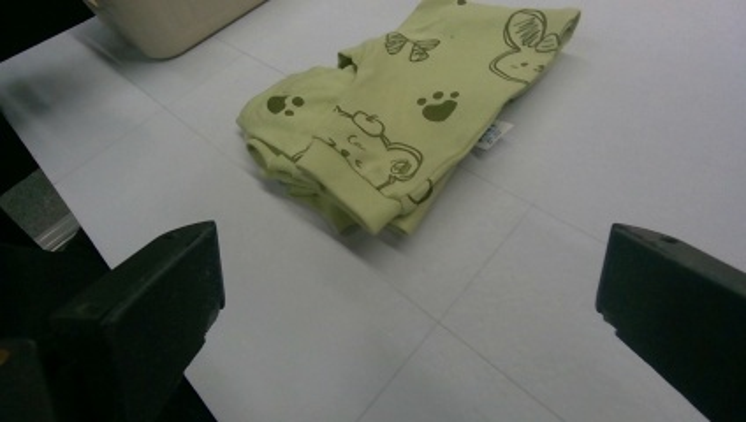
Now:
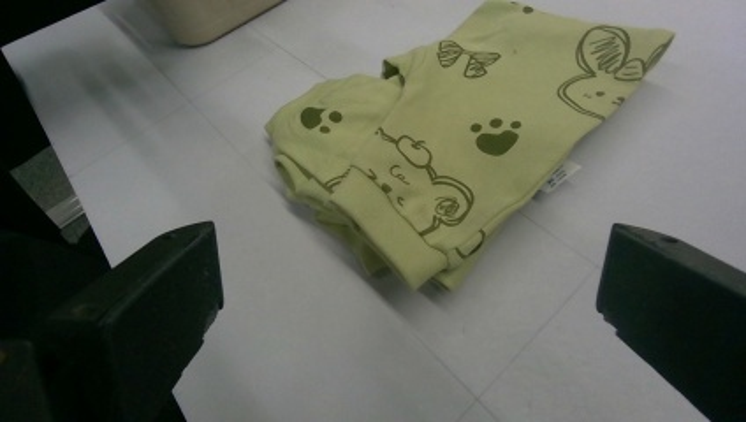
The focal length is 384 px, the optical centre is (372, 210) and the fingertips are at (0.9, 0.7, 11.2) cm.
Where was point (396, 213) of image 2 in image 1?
[355, 173]
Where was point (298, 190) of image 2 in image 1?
[269, 166]
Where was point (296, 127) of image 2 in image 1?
[263, 113]
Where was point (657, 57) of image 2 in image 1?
[568, 31]
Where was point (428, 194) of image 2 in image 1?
[383, 158]
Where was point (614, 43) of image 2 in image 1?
[534, 22]
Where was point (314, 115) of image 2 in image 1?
[278, 102]
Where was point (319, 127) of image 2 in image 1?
[284, 111]
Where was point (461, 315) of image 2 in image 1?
[420, 257]
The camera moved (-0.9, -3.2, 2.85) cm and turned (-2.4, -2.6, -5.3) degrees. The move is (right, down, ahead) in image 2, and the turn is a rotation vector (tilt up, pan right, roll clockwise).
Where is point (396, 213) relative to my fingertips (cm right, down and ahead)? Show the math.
Same point in image 1: (355, 173)
Lens distortion: small
Without the rotation = (355, 173) rotated by (2.4, 2.6, 5.3) degrees = (377, 156)
Parallax in y = 156 - 213 = -57 px
Pixels from centre = 156 - 210 = -54 px
Depth = (focal length * move down - pixels from centre * move ahead) / parallax = (384 * (-3.2) - (-54) * 2.85) / (-57) = (-1228.8 - (-153.9)) / (-57) = -1074.9 / (-57) = 18.9 cm
Right of the camera = (x - centre x) * depth / focal length = (396 - 372) * 18.9 / 384 = 1.2 cm
Down from the camera = (y - centre y) * depth / focal length = (213 - 210) * 18.9 / 384 = 0.1 cm
From the fingertips = (right, down, depth) - fingertips = (1.2, 0.1, 18.9) - (0.9, 0.7, 11.2) = (0.3, -0.6, 7.7) cm
Would closing now pinch that exact spot? no
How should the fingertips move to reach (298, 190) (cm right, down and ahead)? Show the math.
Same point in image 1: (269, 166)
Lens distortion: small
Without the rotation = (269, 166) rotated by (2.4, 2.6, 5.3) degrees = (292, 142)
Parallax in y = 142 - 190 = -48 px
Pixels from centre = 142 - 210 = -68 px
Depth = (focal length * move down - pixels from centre * move ahead) / parallax = (384 * (-3.2) - (-68) * 2.85) / (-48) = (-1228.8 - (-193.8)) / (-48) = -1035 / (-48) = 21.6 cm
Right of the camera = (x - centre x) * depth / focal length = (298 - 372) * 21.6 / 384 = -4.2 cm
Down from the camera = (y - centre y) * depth / focal length = (190 - 210) * 21.6 / 384 = -1.1 cm
From the fingertips = (right, down, depth) - fingertips = (-4.2, -1.1, 21.6) - (0.9, 0.7, 11.2) = (-5.1, -1.8, 10.4) cm
Would closing now pinch that exact spot? no
